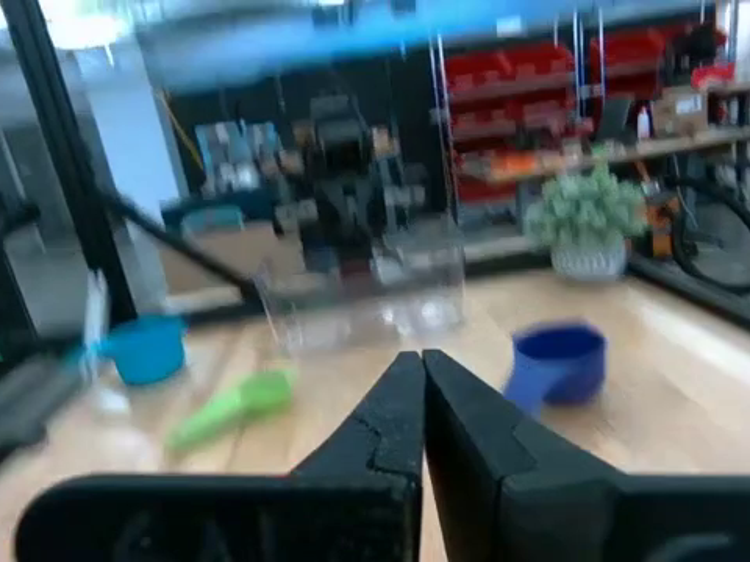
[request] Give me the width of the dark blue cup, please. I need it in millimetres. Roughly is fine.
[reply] 71 millimetres.
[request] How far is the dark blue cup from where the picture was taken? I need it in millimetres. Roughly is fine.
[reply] 385 millimetres.
